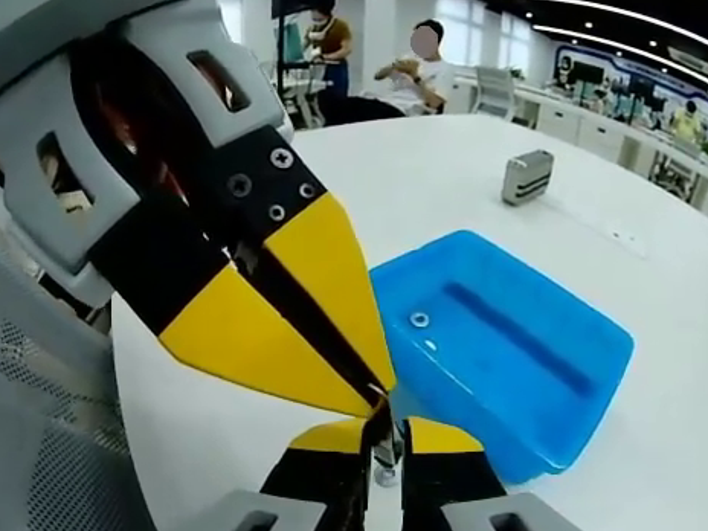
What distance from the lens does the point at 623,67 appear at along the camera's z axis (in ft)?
9.98

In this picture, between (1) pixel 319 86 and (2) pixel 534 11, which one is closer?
(1) pixel 319 86

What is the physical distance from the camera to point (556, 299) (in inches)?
7.77

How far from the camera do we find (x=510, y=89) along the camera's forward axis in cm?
203.4

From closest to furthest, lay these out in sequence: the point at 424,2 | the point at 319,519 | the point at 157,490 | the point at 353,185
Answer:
1. the point at 319,519
2. the point at 157,490
3. the point at 353,185
4. the point at 424,2

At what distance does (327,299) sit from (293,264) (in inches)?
0.40

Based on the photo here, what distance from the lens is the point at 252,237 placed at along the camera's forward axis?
6.3cm

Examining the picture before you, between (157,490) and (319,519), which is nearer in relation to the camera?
(319,519)

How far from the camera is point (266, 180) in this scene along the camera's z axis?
65 mm

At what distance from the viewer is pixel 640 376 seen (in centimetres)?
18.0

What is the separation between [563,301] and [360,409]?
0.627 feet

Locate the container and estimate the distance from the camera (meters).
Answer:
(540, 366), 0.201 meters

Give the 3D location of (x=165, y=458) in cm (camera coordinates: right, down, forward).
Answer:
(-12.2, 12.1, 15.2)

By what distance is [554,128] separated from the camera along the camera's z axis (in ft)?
6.41

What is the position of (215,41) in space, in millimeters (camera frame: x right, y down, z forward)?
(-39, -60, 67)

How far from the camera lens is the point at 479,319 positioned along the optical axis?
0.24 meters

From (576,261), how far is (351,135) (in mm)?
550

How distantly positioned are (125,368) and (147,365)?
2.2 cm
